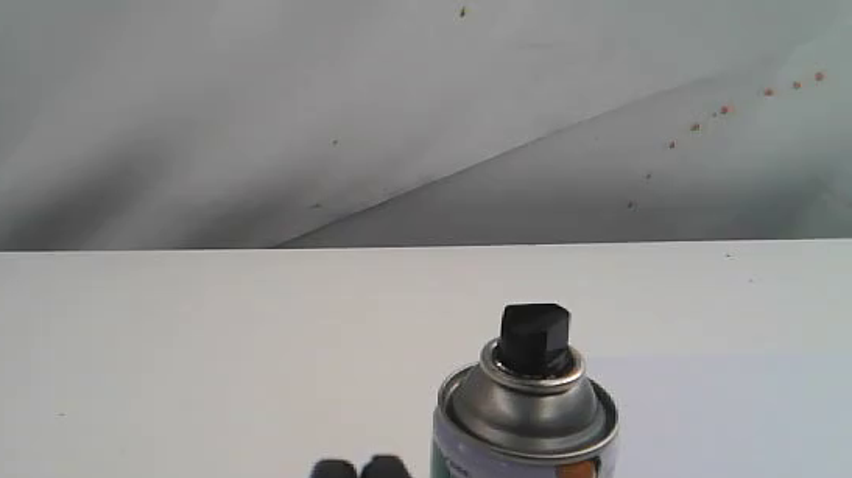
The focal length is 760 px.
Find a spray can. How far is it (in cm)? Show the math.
Location: (525, 427)
Opposite edges: (433, 443), (611, 476)
Apparent span = √((611 − 433)² + (476 − 443)²) = 181 px
Physical span ≈ 5.7 cm
Depth = focal length × physical span / apparent span = 760 × 5.7 / 181 = 23.9 cm
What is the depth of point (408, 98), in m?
0.717
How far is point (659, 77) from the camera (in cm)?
71.3
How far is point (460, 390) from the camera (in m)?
0.255
